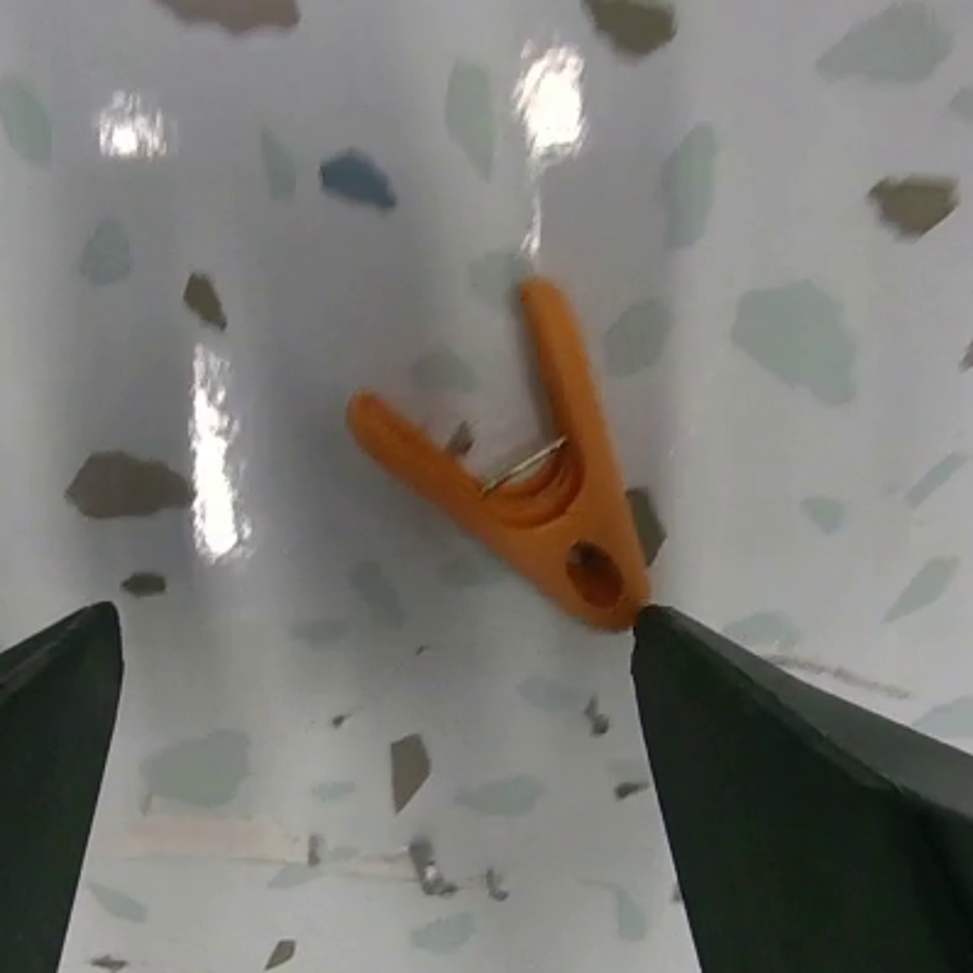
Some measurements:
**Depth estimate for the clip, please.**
14.8 cm.

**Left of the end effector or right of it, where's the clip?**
Right.

